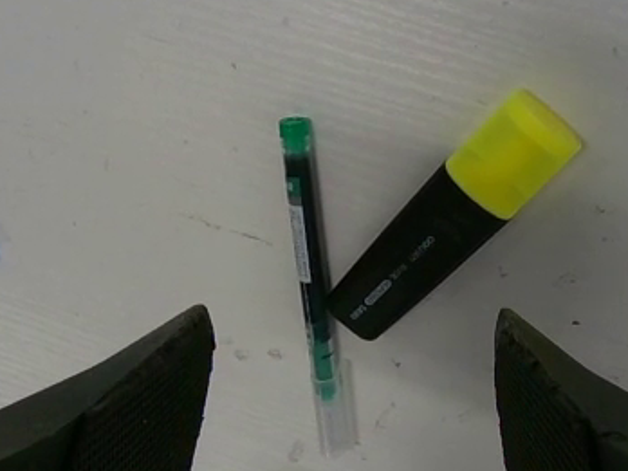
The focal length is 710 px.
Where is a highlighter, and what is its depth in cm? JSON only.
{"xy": [522, 143], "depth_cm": 20.5}
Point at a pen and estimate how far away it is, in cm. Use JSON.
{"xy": [334, 417], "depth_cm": 28.7}
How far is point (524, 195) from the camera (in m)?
0.214
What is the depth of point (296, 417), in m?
0.299
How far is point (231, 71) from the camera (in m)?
0.234
